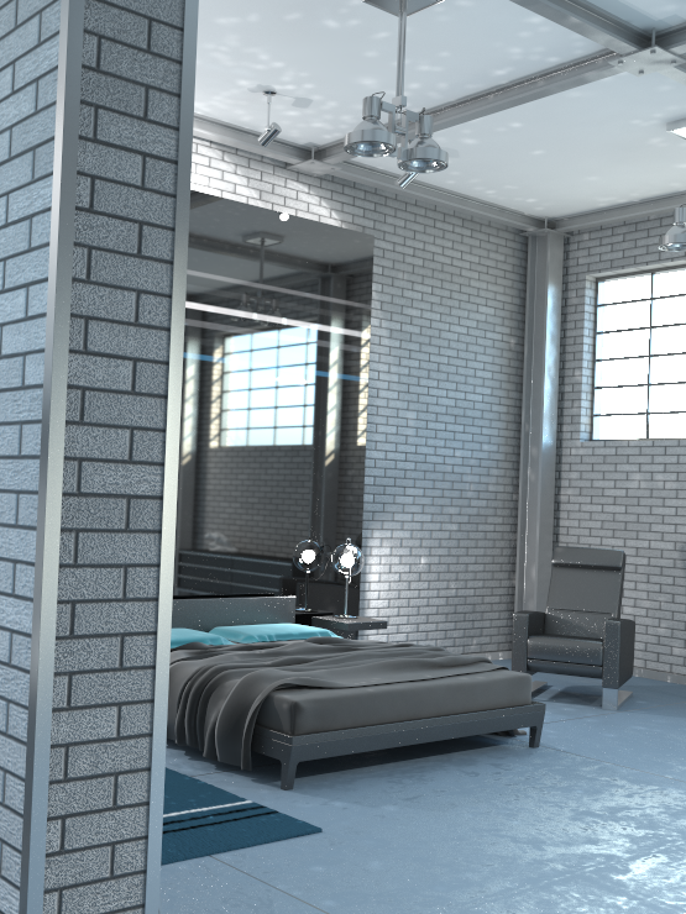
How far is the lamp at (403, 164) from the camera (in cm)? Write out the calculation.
Opposite edges: (407, 142), (405, 187)
Real size ≈ 33.0 cm
Size in the image = √((407 - 405)² + (187 - 142)²) = 45 px
Focal length ≈ 1100 px
Distance = focal length · real size / size in the image = 1100 · 33.0 / 45 = 806.7 cm
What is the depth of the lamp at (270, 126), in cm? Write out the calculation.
Opposite edges: (272, 90), (265, 147)
Real size ≈ 37.4 cm
Size in the image = √((272 - 265)² + (147 - 90)²) = 57 px
Distance = focal length · real size / size in the image = 1100 · 37.4 / 57 = 721.8 cm
